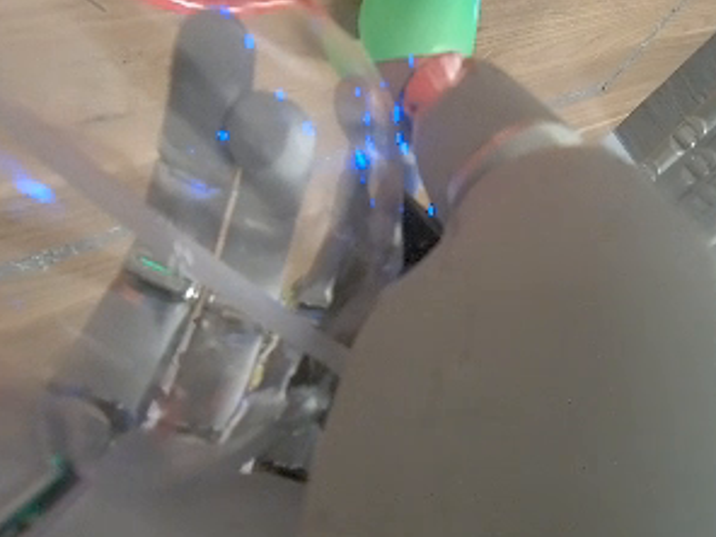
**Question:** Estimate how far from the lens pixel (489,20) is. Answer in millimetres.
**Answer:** 464

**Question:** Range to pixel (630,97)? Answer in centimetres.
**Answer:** 86.4

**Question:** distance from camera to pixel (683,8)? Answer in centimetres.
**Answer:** 67.6

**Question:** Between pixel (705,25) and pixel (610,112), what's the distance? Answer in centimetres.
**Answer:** 15.1

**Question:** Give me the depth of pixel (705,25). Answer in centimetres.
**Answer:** 77.7

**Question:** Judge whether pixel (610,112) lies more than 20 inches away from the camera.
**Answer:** yes

